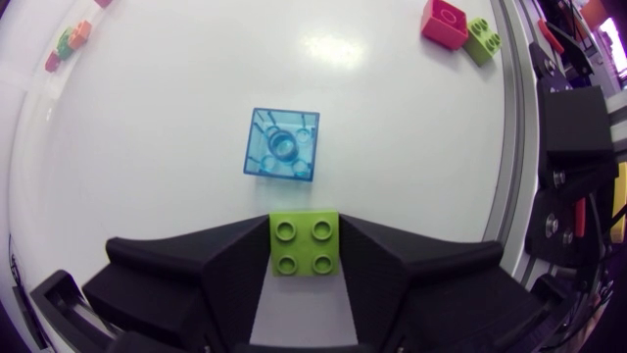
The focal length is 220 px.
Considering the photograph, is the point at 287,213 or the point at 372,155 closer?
the point at 287,213

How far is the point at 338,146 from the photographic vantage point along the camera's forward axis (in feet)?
0.394

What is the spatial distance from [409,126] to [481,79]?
8.5cm

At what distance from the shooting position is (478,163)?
0.114m

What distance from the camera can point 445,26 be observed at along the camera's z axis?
0.108 m

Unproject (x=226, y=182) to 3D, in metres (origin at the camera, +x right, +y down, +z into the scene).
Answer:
(-0.044, 0.013, 0.120)

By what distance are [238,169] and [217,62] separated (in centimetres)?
7.5

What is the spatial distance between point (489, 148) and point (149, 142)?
23.6 centimetres

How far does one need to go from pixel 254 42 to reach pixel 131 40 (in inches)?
5.53

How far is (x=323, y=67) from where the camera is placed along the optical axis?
0.419 feet

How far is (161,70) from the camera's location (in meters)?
0.135

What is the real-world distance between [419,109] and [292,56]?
0.086 m

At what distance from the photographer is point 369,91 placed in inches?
4.88

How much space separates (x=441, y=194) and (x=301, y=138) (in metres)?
0.089

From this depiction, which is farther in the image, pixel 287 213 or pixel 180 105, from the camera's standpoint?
pixel 180 105

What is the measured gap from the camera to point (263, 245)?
0.087 metres

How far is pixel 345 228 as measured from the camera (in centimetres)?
9.0

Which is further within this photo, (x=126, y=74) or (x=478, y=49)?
(x=126, y=74)

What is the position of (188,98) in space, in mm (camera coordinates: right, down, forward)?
(-77, -41, 129)

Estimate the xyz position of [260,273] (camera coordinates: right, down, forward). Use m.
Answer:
(-0.018, 0.047, 0.082)

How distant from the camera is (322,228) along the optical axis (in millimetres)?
98
